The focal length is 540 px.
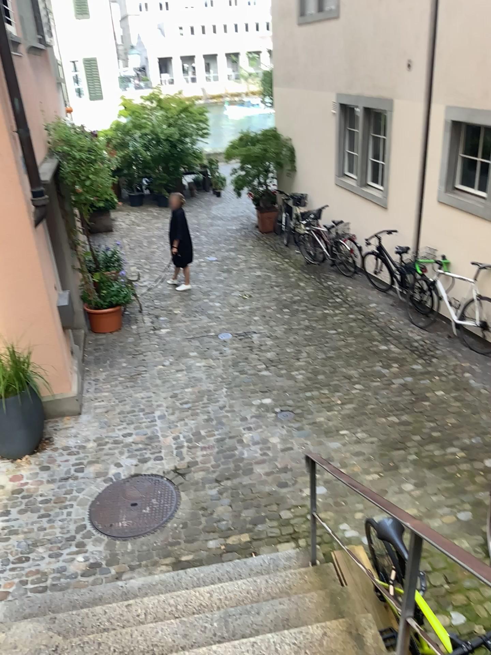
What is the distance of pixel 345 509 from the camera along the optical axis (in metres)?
4.15

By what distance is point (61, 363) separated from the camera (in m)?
4.79

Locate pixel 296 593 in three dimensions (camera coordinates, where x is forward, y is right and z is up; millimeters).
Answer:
(3160, 304, -1587)

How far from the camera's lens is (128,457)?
16.0 feet

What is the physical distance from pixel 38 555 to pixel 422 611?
116 inches

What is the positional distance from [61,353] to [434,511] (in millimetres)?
3314

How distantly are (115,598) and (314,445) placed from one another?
6.67 feet

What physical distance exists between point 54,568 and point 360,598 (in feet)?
6.86

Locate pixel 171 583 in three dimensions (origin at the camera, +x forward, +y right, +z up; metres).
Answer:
(3.56, -0.48, -1.72)

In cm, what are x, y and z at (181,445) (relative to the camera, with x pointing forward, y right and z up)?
(493, -57, -113)

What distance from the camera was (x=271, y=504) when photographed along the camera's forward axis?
428 centimetres

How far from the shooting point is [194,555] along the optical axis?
387 cm

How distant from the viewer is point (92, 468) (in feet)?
15.7

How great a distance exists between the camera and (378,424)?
196 inches

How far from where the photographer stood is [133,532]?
4.12 m

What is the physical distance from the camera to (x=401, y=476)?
4.34 m
